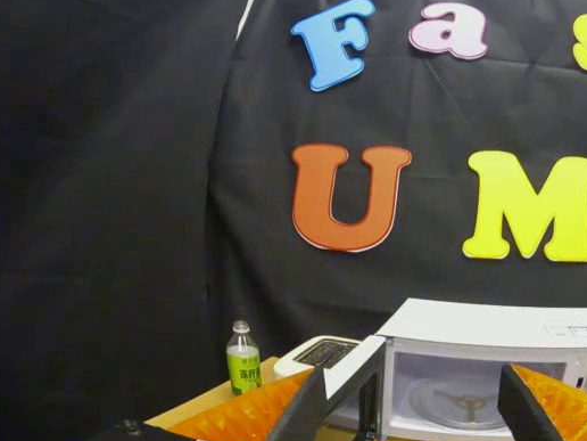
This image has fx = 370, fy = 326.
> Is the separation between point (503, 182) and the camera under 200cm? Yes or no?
Yes
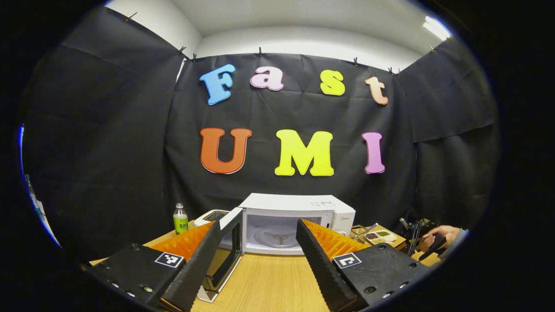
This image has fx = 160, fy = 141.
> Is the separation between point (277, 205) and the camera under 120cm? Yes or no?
Yes
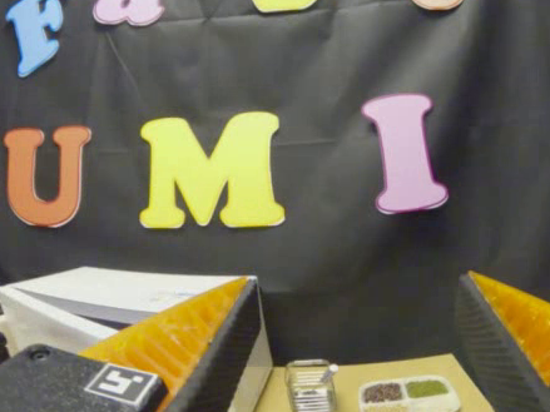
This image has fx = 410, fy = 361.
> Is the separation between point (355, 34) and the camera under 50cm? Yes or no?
No
